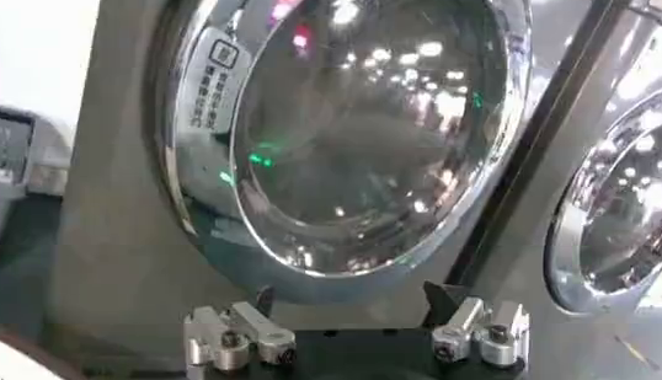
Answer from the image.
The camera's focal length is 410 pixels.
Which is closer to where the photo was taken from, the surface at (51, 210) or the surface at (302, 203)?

the surface at (302, 203)

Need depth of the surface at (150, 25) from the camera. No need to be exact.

approximately 426 millimeters

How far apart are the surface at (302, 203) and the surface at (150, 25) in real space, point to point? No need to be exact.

approximately 277 millimeters

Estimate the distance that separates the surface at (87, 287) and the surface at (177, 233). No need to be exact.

approximately 134 millimeters

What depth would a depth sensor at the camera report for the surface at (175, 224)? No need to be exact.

approximately 524 millimeters

